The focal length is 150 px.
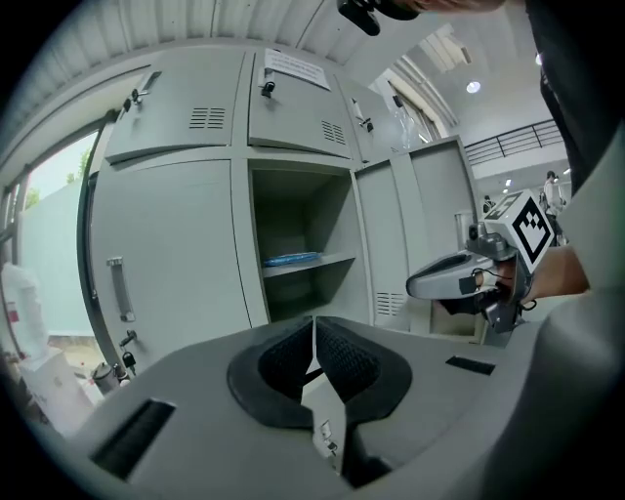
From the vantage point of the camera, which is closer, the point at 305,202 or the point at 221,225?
the point at 221,225

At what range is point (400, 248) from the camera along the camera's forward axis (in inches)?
11.87

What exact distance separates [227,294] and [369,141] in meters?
0.538

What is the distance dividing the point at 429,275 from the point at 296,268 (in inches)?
9.79

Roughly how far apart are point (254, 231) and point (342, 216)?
0.276 metres

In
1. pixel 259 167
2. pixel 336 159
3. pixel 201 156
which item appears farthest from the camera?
pixel 336 159

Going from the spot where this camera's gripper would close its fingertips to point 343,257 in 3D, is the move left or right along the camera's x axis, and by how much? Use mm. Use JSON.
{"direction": "right", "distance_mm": 71}

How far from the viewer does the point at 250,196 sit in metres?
0.249

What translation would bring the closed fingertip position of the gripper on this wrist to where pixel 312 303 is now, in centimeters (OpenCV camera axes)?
(-1.4, 17.8, 49.5)

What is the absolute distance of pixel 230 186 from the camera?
0.740 feet

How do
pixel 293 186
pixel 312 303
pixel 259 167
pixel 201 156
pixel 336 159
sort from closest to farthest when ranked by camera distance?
pixel 201 156
pixel 259 167
pixel 336 159
pixel 293 186
pixel 312 303

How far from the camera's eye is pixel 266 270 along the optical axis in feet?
0.977

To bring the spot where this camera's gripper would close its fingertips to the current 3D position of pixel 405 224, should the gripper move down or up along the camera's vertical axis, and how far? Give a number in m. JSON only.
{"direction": "up", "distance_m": 0.105}

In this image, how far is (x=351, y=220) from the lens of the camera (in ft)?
1.326

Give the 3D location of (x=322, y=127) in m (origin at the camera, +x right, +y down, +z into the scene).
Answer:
(0.023, -0.300, 0.304)

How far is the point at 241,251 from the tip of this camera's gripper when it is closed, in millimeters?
182

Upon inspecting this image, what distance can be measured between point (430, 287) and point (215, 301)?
305mm

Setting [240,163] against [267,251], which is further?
[267,251]

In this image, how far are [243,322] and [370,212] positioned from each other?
0.357m

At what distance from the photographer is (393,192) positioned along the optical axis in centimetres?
29.5

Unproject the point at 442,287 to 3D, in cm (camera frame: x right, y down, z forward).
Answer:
(14.5, 4.3, 13.2)

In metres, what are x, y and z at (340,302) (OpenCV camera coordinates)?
(0.098, 0.194, 0.514)

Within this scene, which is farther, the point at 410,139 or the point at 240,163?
the point at 410,139

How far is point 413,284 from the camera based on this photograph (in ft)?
0.526

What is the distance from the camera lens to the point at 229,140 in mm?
221

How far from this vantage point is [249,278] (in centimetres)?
23.5

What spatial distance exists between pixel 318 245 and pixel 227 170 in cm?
43.2
